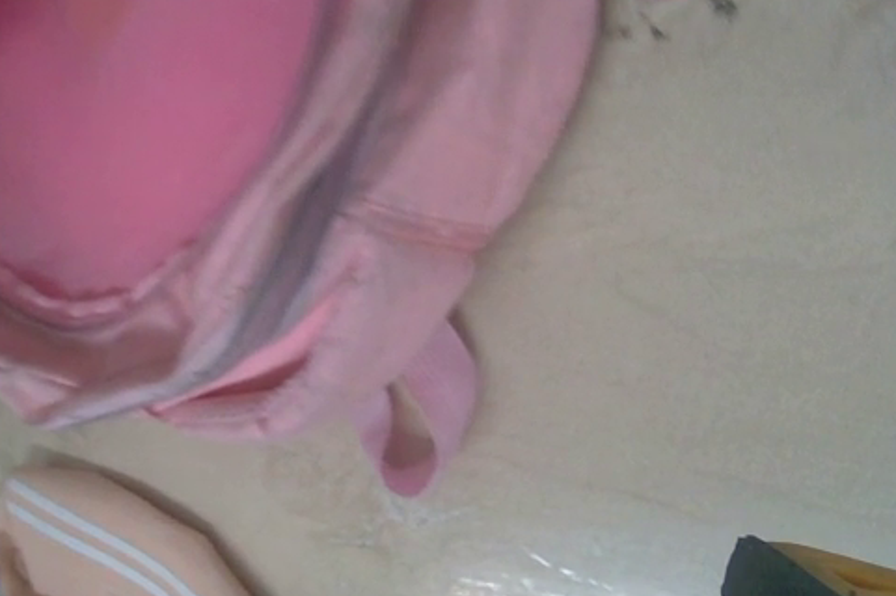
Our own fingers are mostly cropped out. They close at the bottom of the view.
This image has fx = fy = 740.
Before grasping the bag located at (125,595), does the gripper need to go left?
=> yes
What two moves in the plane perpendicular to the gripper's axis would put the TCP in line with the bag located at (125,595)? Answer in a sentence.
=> To line the gripper up with the bag located at (125,595) in its own frame, it should move 0.122 m to the left and 0.229 m down.
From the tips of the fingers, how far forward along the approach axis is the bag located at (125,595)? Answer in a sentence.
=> Only counting the approach direction, the bag located at (125,595) is forward of the fingertip plane by 0.201 m.
